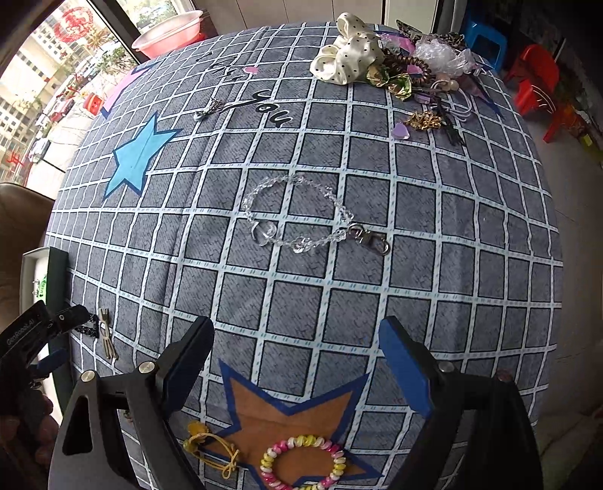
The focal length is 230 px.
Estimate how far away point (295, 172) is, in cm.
17.4
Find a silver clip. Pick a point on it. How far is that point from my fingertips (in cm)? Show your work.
Where the fingertips would meet: at (297, 321), depth ≈ 12.9 cm
Silver clip: at (371, 240), depth ≈ 15.8 cm
Ahead = object depth - fingertip depth = 15.8 - 12.9 = 2.9 cm
Right of the fingertips ≈ 5.3 cm
Down from the fingertips ≈ -4.9 cm
Straight-line distance = √(ahead² + right² + down²) = √(2.9² + 5.3² + (-4.9)²) = 7.8 cm
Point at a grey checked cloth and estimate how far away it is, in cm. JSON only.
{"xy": [470, 276], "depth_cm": 14.1}
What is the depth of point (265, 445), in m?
0.138
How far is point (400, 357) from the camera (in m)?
0.082
